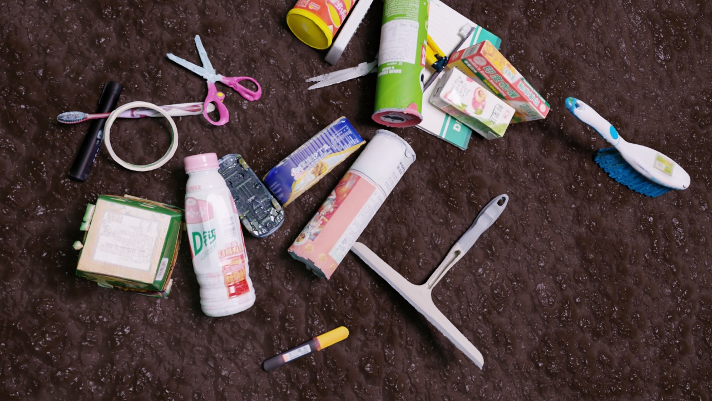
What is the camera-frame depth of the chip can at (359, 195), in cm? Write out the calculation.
Edge pixels: (402, 138), (306, 266)
Physical size across the view: about 22.1 cm
Apparent size = sqrt((402 - 306)^2 + (266 - 138)^2) = 160 px
Focal length: about 510 px
Depth = focal length * physical size / apparent size = 510 * 22.1 / 160 = 70.4 cm
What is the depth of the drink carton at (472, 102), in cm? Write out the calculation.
Edge pixels: (438, 82), (507, 126)
Physical size across the view: about 12.7 cm
Apparent size = sqrt((507 - 438)^2 + (126 - 82)^2) = 82 px
Depth = focal length * physical size / apparent size = 510 * 12.7 / 82 = 79.0 cm
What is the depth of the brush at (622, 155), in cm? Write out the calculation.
Edge pixels: (565, 106), (688, 186)
Physical size across the view: about 24.4 cm
Apparent size = sqrt((688 - 565)^2 + (186 - 106)^2) = 147 px
Depth = focal length * physical size / apparent size = 510 * 24.4 / 147 = 84.7 cm
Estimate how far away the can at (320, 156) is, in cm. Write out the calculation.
Edge pixels: (272, 193), (353, 128)
Physical size across the view: about 14.1 cm
Apparent size = sqrt((353 - 272)^2 + (193 - 128)^2) = 104 px
Depth = focal length * physical size / apparent size = 510 * 14.1 / 104 = 69.1 cm
